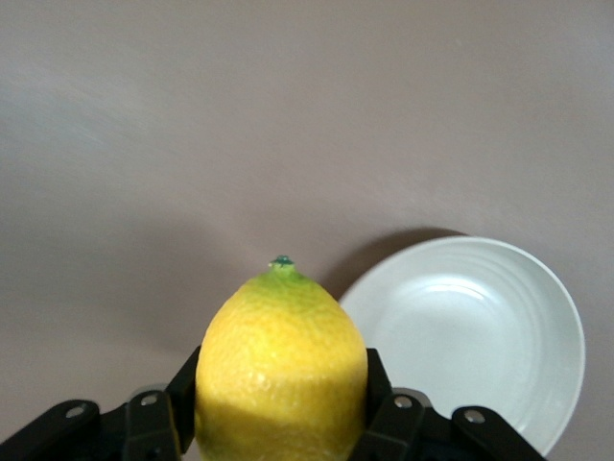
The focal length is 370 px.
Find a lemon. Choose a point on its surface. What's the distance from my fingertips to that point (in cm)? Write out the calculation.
Where the fingertips would meet: pixel (286, 375), depth ~ 16.4 cm
Lemon: pixel (282, 365), depth ~ 10.6 cm
Ahead = object depth - fingertip depth = 10.6 - 16.4 = -5.8 cm
Right of the fingertips ~ 0.2 cm
Down from the fingertips ~ -2.5 cm
Distance = sqrt(ahead**2 + right**2 + down**2) = sqrt((-5.8)**2 + 0.2**2 + (-2.5)**2) = 6.3 cm
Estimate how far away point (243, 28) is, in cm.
21.7
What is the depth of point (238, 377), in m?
0.107
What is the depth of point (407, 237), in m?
0.250
